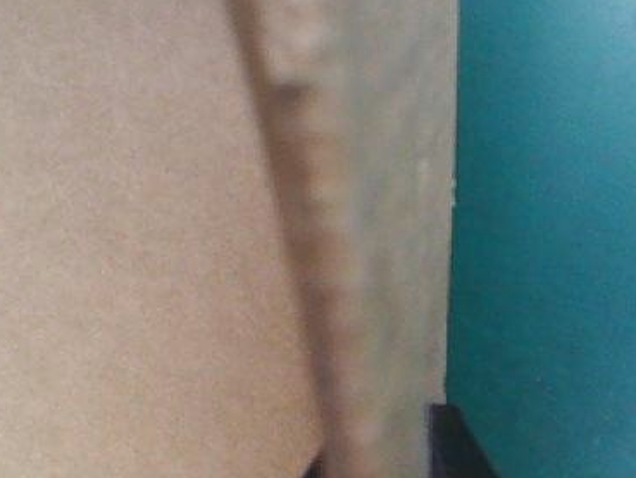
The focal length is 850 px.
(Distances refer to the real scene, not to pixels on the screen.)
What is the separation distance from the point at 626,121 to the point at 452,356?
2.64 inches

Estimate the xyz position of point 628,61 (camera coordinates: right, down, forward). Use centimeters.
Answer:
(6.5, -3.7, 17.4)

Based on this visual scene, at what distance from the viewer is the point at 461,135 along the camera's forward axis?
19.1 centimetres

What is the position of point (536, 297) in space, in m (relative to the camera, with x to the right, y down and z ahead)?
(0.050, 0.013, 0.190)

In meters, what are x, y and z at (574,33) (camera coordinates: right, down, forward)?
(0.054, -0.043, 0.177)

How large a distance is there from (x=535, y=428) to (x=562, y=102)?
7.5 cm

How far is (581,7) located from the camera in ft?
0.574

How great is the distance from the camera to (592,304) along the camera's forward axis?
186 millimetres

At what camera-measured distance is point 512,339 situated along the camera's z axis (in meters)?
0.194

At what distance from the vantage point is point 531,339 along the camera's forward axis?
0.193m

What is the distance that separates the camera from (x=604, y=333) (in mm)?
186

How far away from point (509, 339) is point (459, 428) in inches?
3.53

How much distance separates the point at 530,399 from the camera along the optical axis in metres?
0.195

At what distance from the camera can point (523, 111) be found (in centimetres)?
18.4

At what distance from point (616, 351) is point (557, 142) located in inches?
1.91

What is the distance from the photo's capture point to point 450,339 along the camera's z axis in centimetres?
20.0
